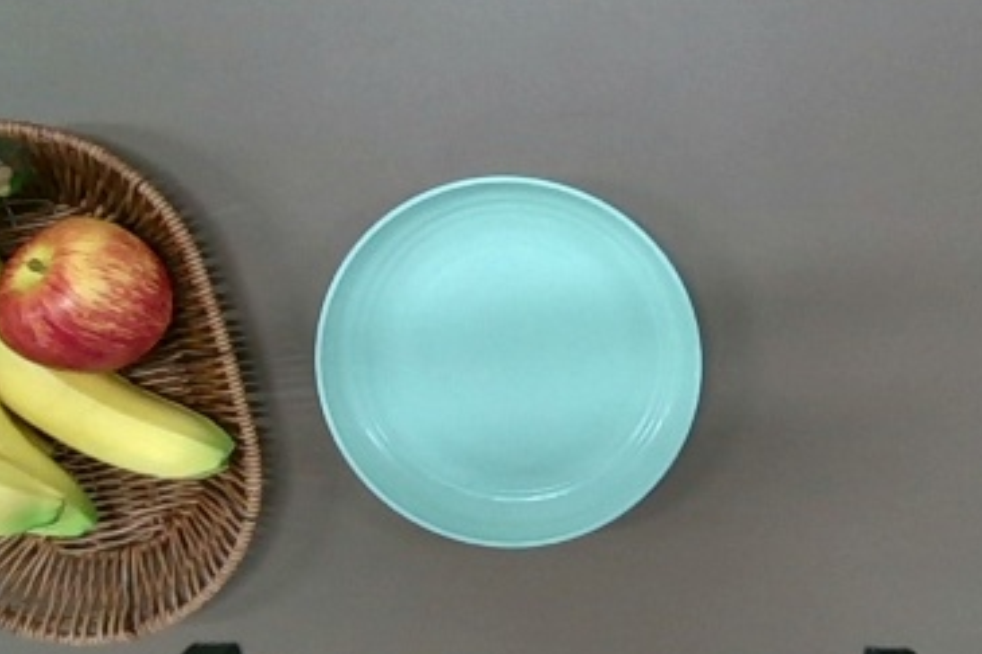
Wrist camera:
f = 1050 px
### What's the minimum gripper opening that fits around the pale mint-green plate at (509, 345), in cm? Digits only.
19.7

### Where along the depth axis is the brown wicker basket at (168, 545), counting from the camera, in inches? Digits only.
22.4

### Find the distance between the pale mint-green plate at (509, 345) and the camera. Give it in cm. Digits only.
55.6

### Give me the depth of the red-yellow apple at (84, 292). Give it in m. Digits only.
0.477

